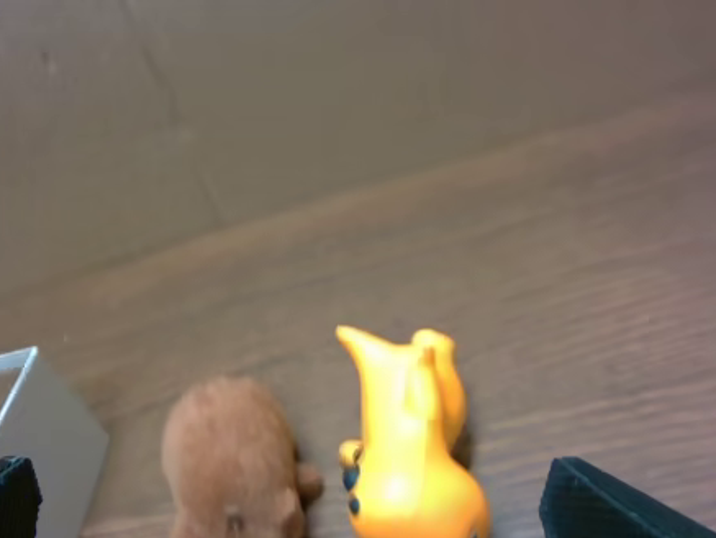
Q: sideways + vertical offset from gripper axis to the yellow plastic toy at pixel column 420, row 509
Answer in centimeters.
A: To center the yellow plastic toy at pixel column 420, row 509 on the tool axis, the gripper moves 6.1 centimetres to the right and 11.4 centimetres down.
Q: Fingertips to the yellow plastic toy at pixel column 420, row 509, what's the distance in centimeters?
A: Around 16.5 centimetres to the yellow plastic toy at pixel column 420, row 509.
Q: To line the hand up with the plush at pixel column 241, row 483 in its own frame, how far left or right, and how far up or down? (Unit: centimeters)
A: Aligning the claw with the plush at pixel column 241, row 483 in gripper coordinates takes 2.1 centimetres to the left and 12.3 centimetres down.
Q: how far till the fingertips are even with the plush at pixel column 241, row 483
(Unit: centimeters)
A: That'd be 12.8 centimetres.
